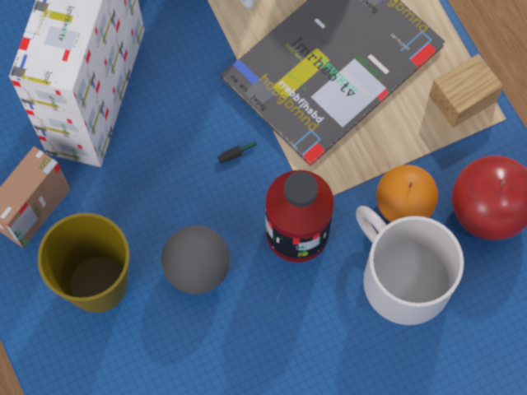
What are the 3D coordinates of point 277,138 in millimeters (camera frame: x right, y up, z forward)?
(15, 61, 1246)

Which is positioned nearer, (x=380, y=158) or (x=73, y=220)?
(x=73, y=220)

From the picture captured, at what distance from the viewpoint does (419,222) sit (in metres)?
1.147

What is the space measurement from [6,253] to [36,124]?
140mm

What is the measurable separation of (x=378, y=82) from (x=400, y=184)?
0.135 m

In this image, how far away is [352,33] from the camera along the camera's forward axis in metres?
1.272

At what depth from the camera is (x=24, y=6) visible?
1297 mm

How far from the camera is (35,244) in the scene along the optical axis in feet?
3.974

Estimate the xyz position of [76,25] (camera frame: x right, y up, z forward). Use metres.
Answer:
(-0.165, 0.153, 1.074)

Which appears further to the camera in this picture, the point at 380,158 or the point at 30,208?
the point at 380,158

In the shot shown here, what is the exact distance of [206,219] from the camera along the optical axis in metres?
1.219

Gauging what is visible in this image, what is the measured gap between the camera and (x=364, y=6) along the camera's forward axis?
1.282 meters

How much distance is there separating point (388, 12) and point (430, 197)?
22.4 cm

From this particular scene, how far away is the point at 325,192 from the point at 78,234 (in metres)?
0.238

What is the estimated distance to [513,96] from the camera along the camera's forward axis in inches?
76.13

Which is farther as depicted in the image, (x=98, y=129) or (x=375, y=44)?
(x=375, y=44)

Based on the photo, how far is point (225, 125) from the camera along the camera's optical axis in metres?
1.252
